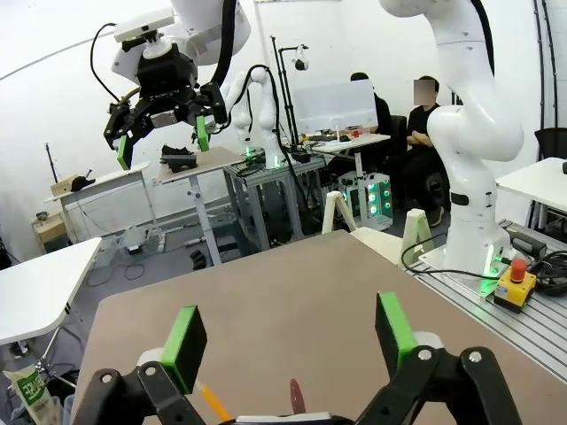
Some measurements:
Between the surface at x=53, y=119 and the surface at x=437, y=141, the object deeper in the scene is the surface at x=53, y=119.
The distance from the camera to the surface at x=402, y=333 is 0.11m.
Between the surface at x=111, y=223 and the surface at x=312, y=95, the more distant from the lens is the surface at x=111, y=223.
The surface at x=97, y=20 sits 2.76m from the camera.
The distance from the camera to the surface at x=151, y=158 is 3.52m.
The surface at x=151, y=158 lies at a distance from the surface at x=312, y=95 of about 2.09m.
